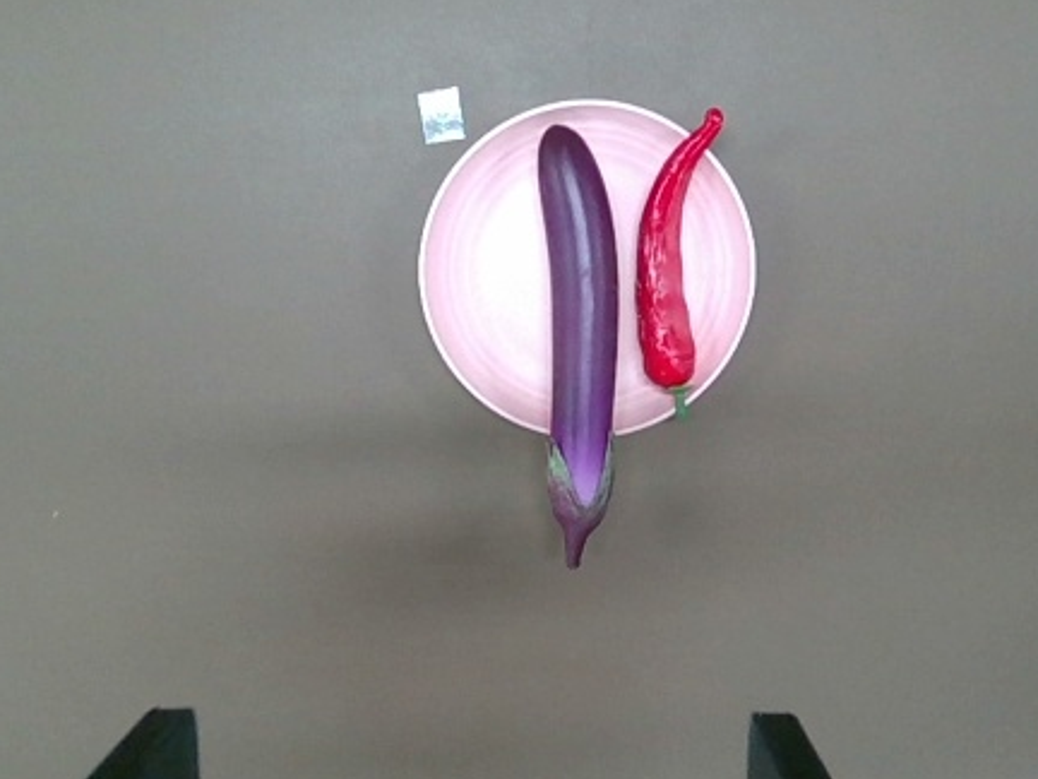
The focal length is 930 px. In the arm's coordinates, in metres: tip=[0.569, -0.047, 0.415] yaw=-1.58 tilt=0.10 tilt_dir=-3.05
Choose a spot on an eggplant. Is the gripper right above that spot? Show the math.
Eggplant: at (573, 195)
Where the gripper would land: (511, 355)
Offset right in the image ≈ 0.037 m
Offset up in the image ≈ 0.094 m
Image right, in the arm's axes = (cos(yaw), sin(yaw)) = (cos(-1.58), sin(-1.58)) = (-0.009, -1.000)
Image up, in the arm's axes = (-sin(yaw), cos(yaw)) = (1.000, -0.009)
Move = offset right × image right + offset up × image up = 0.037 × (-0.009, -1.000) + 0.094 × (1.000, -0.009) = (0.094, -0.038) m
New position = tip + move = (0.569, -0.047) + (0.094, -0.038) = (0.663, -0.085) m
Length of the move = √(0.094² + (-0.038)²) = 0.101 m
Lined up (within 0.02 m)? 0.101 ≥ 0.02, so no
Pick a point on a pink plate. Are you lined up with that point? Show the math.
Pink plate: at (484, 272)
Where the gripper would land: (511, 355)
Offset right in the image ≈ -0.015 m
Offset up in the image ≈ 0.050 m
Image right, in the arm's axes = (cos(yaw), sin(yaw)) = (cos(-1.58), sin(-1.58)) = (-0.009, -1.000)
Image up, in the arm's axes = (-sin(yaw), cos(yaw)) = (1.000, -0.009)
Move = offset right × image right + offset up × image up = -0.015 × (-0.009, -1.000) + 0.050 × (1.000, -0.009) = (0.050, 0.015) m
New position = tip + move = (0.569, -0.047) + (0.050, 0.015) = (0.619, -0.032) m
Length of the move = √(0.050² + 0.015²) = 0.052 m
Lined up (within 0.02 m)? 0.052 ≥ 0.02, so no
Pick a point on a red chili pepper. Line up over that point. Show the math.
Red chili pepper: at (664, 328)
Where the gripper would land: (511, 355)
Offset right in the image ≈ 0.090 m
Offset up in the image ≈ 0.018 m
Image right, in the arm's axes = (cos(yaw), sin(yaw)) = (cos(-1.58), sin(-1.58)) = (-0.009, -1.000)
Image up, in the arm's axes = (-sin(yaw), cos(yaw)) = (1.000, -0.009)
Move = offset right × image right + offset up × image up = 0.090 × (-0.009, -1.000) + 0.018 × (1.000, -0.009) = (0.017, -0.090) m
New position = tip + move = (0.569, -0.047) + (0.017, -0.090) = (0.586, -0.137) m
Length of the move = √(0.017² + (-0.090)²) = 0.092 m
Lined up to begin with (within 0.02 m)? 0.092 ≥ 0.02, so no
